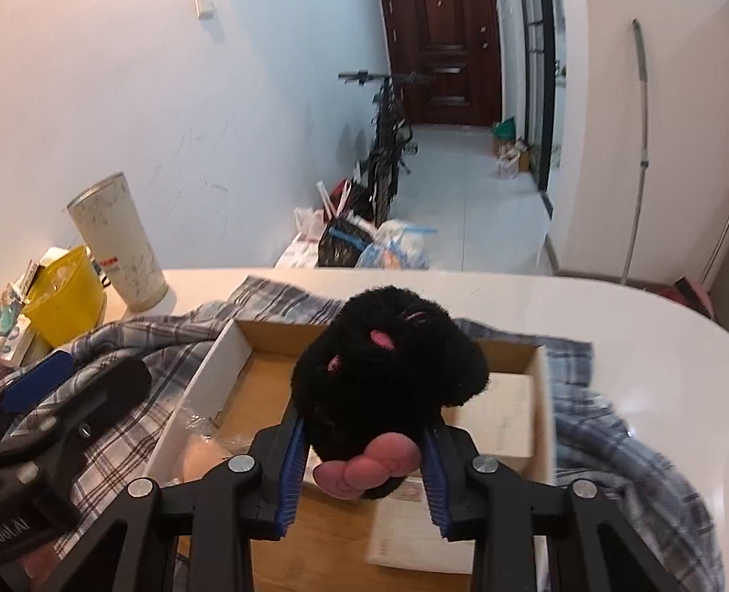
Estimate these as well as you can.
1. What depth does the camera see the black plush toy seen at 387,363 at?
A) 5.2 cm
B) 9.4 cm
B
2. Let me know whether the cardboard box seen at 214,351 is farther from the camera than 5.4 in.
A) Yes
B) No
A
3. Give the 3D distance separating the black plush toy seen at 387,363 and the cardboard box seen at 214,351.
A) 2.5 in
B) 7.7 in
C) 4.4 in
B
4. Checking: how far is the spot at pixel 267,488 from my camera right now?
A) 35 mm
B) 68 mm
B
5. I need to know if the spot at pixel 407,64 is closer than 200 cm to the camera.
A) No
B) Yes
A
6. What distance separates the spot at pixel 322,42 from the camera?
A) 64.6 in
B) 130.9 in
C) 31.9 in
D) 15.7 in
A
